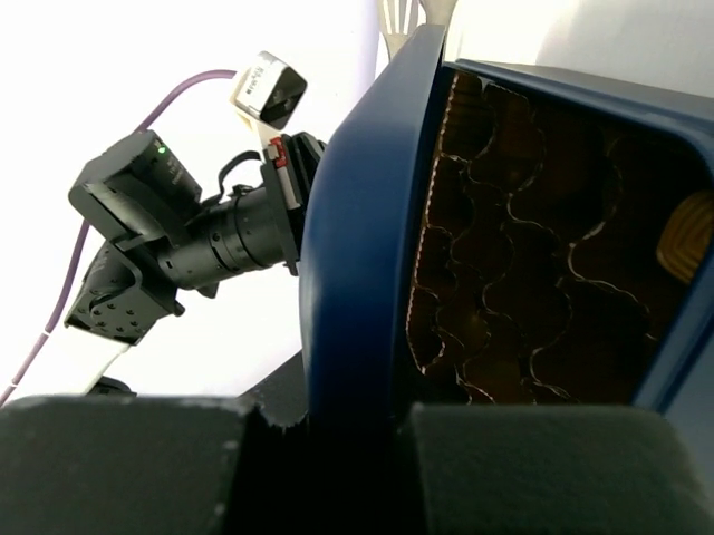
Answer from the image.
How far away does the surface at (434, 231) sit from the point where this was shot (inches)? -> 7.4
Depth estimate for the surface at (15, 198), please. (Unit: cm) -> 67.0
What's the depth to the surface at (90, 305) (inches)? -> 12.9
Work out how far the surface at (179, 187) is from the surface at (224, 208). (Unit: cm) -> 3.4
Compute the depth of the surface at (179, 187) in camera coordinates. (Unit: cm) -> 29.0
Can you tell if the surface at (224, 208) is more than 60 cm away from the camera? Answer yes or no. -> no
